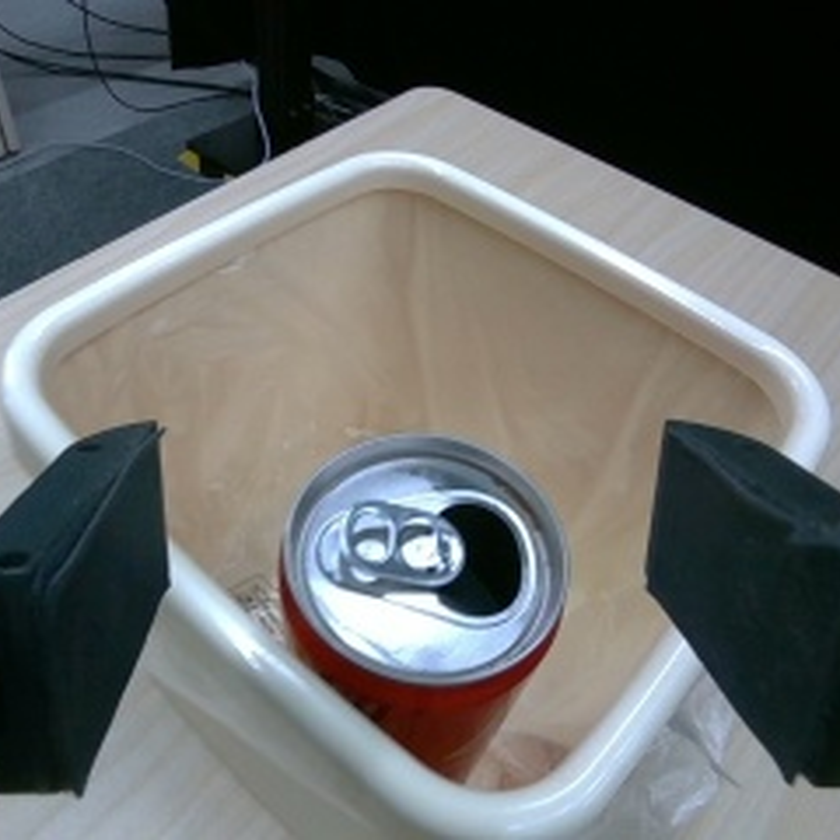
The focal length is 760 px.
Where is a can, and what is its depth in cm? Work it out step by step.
Position in the image: (421, 565)
Endpoints: (295, 505), (540, 660)
Size in pixels = √((540 - 295)² + (660 - 505)²) = 290 px
Real size ≈ 5.4 cm
Distance from the camera = focal length × real size / size in pixels = 760 × 5.4 / 290 = 14.2 cm
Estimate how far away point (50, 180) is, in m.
1.527
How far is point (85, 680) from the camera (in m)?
0.074
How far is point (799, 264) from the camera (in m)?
0.469
